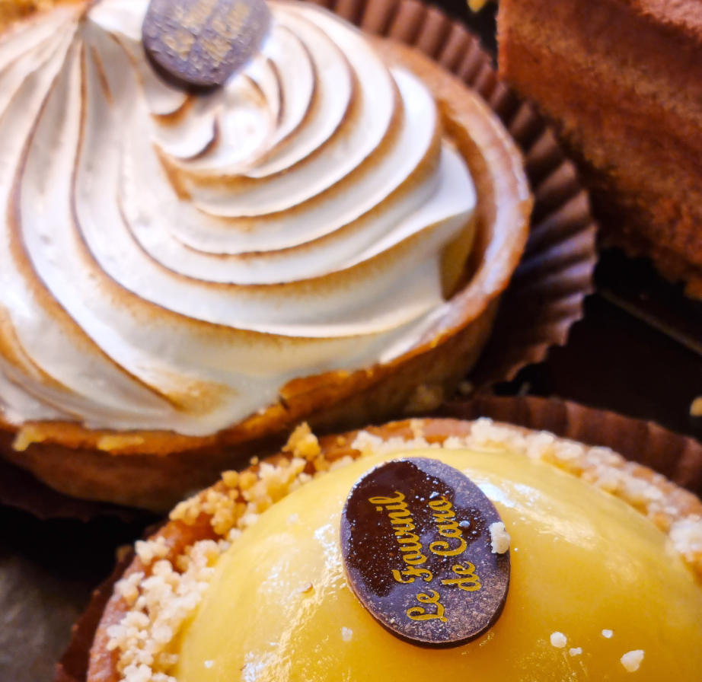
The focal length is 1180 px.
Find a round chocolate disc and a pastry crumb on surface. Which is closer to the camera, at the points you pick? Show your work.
Round chocolate disc: pixel (425, 552), depth ~ 16.1 cm
Pastry crumb on surface: pixel (303, 443), depth ~ 19.0 cm
Comparison: 16.1 < 19.0
Answer: round chocolate disc
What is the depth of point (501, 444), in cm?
18.9
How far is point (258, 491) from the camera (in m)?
0.187
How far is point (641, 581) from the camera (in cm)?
16.3
